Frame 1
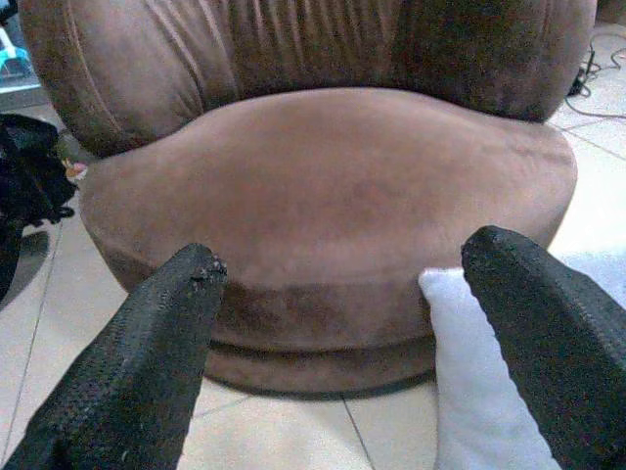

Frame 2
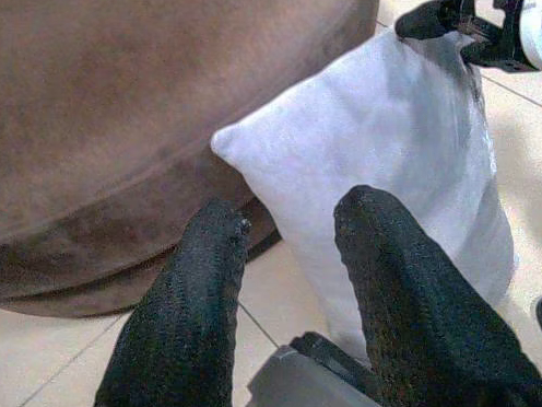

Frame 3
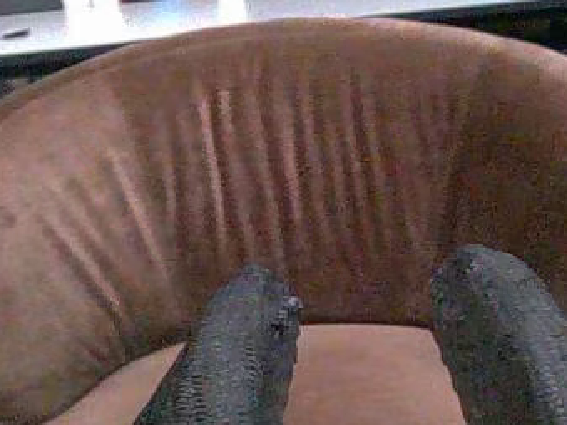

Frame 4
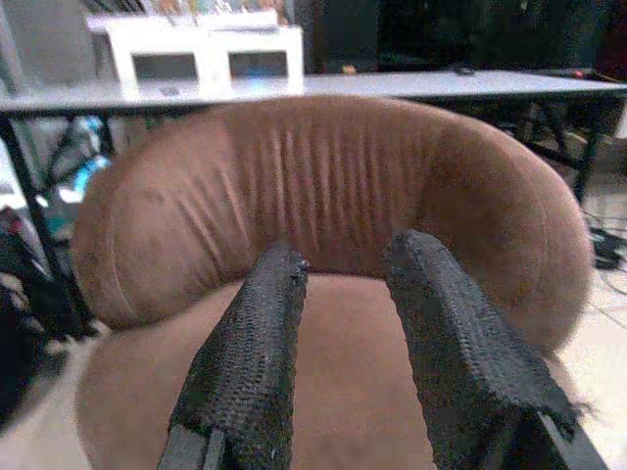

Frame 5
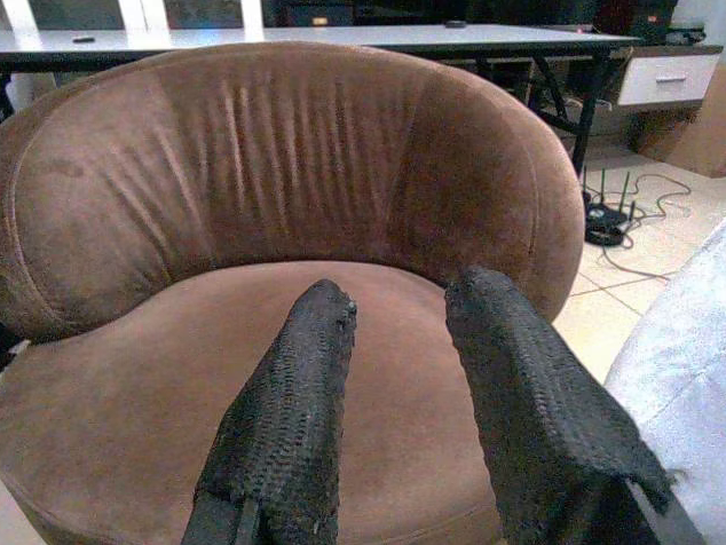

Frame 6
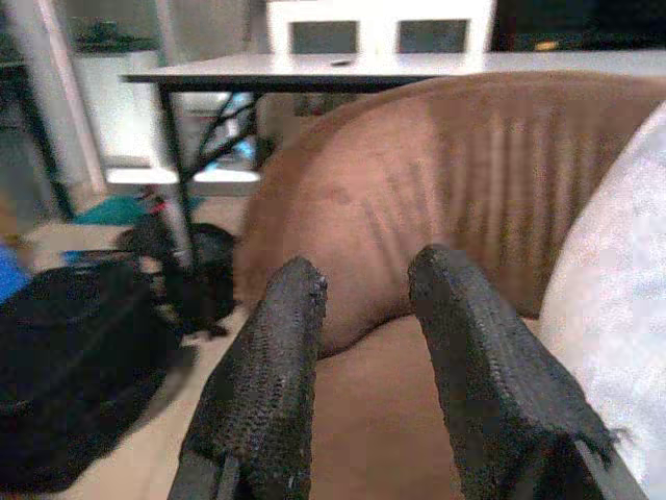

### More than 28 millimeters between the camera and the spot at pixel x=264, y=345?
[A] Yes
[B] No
A

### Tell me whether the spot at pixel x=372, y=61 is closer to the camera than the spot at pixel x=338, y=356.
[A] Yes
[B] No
B

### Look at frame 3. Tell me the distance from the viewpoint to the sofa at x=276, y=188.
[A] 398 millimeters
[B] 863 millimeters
B

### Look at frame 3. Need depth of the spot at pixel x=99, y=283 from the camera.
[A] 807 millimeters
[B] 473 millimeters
A

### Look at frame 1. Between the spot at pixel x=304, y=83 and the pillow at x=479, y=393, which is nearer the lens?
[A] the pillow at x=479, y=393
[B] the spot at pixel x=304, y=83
A

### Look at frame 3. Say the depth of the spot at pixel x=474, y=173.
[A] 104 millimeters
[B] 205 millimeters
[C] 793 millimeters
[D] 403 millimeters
C

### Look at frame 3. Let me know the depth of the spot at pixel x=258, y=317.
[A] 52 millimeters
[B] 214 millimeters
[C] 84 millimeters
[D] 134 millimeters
C

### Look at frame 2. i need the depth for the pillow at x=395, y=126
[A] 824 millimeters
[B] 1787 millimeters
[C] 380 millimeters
C

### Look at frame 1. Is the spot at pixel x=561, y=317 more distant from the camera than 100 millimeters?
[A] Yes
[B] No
B

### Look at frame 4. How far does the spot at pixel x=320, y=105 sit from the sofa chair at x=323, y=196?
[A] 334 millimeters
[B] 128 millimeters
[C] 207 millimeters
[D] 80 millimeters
C

